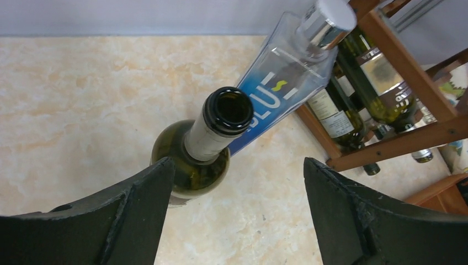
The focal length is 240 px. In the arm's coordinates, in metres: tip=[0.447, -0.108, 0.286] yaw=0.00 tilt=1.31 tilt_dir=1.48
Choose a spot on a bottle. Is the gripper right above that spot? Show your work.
Bottle: pixel (215, 130)
Where the gripper would land: (211, 187)
Gap right in the picture ≈ -0.019 m
Gap up in the picture ≈ 0.012 m
Picture right, in the arm's axes = (cos(yaw), sin(yaw)) = (cos(0.00), sin(0.00)) = (1.000, 0.000)
Picture up, in the arm's axes = (-sin(yaw), cos(yaw)) = (0.000, 1.000)
Move = gap right × picture right + gap up × picture up = -0.019 × (1.000, 0.000) + 0.012 × (0.000, 1.000) = (-0.019, 0.012) m
Goal = tip + move = (0.447, -0.108) + (-0.019, 0.012) = (0.428, -0.096) m
Length of the move = √((-0.019)² + 0.012²) = 0.022 m
Lined up (within 0.02 m)? 0.022 ≥ 0.02, so no
